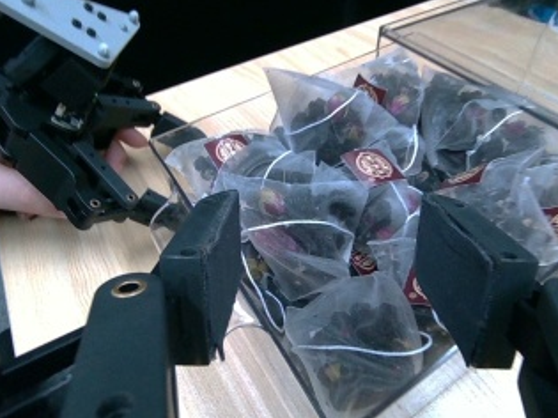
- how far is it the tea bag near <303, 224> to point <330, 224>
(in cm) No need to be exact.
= 1
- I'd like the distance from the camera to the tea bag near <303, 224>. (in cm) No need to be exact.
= 13
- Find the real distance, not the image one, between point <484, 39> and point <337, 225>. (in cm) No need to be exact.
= 23
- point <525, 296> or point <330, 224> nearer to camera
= point <525, 296>
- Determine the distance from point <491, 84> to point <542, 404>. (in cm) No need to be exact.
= 15
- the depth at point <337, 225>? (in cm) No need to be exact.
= 14
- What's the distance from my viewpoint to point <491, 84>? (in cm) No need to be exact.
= 17
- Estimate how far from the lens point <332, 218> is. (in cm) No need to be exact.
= 14
